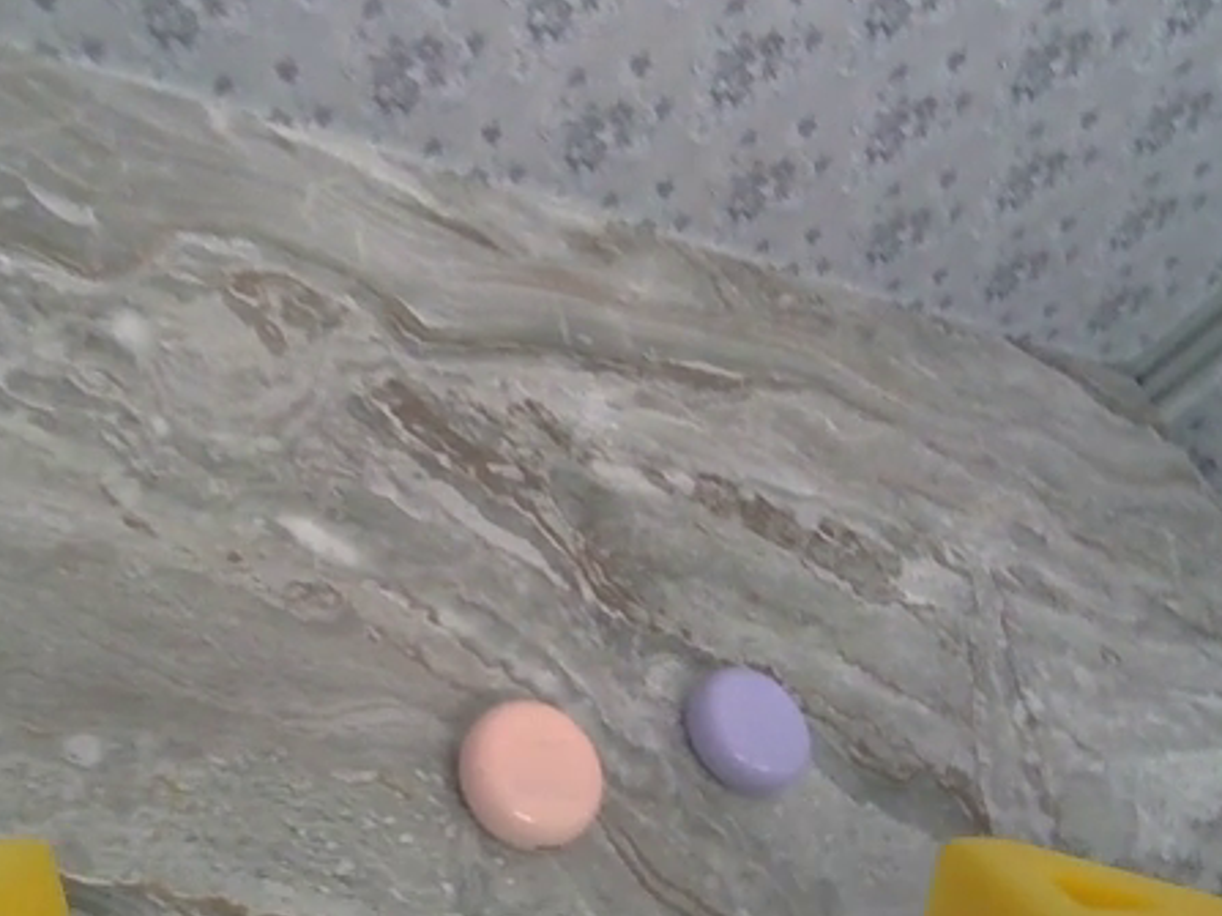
[request] quick check: the pink round case located at (534, 772) or the lavender round case located at (744, 725) closer to cam?
[reply] pink round case
[request] Measure the width of the lavender round case located at (744, 725) from the image. (in millimetres) Digits only.
[reply] 48
[request] Distance from the pink round case located at (534, 772) to the lavender round case located at (744, 725), in millimetres? Digits only.
[reply] 96
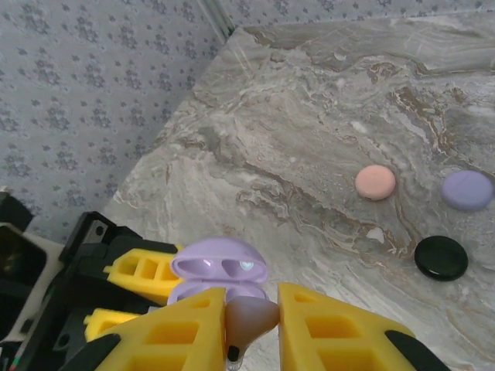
[request] quick check: the lavender disc located at (465, 189) or the pink disc located at (375, 182) closer to cam?
[reply] lavender disc
[request] Measure the width of the pink disc located at (375, 182) from the image. (in millimetres) Digits only.
[reply] 49
[request] Distance from the black disc located at (441, 257) to the lavender disc located at (465, 189), in millimetres? Digits only.
[reply] 87
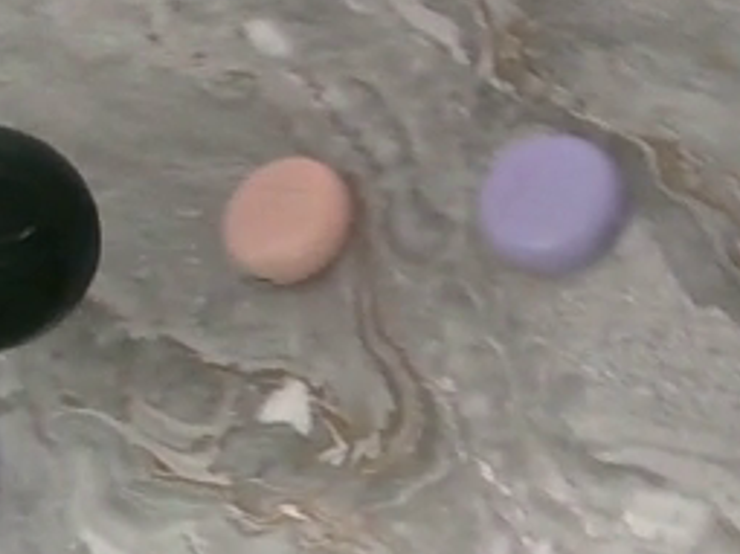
[request] Measure the width of the lavender case located at (549, 201) from the image. (in millimetres) Digits only.
[reply] 48
[request] Distance from the pink case located at (288, 221) to the lavender case located at (549, 201), in millimetres? Digits only.
[reply] 98
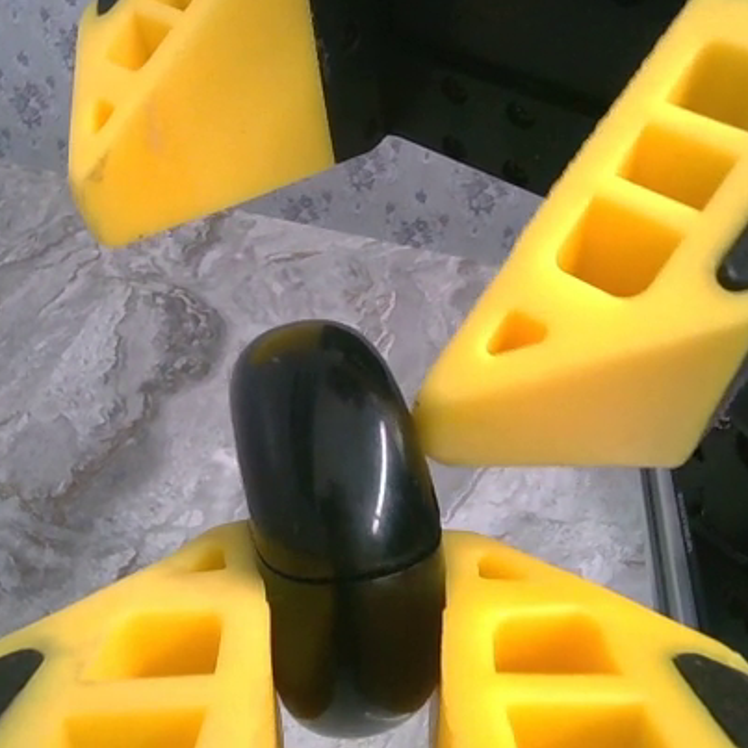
[request] Measure the width of the glossy black charging case from the image. (in millimetres) Digits only.
[reply] 19
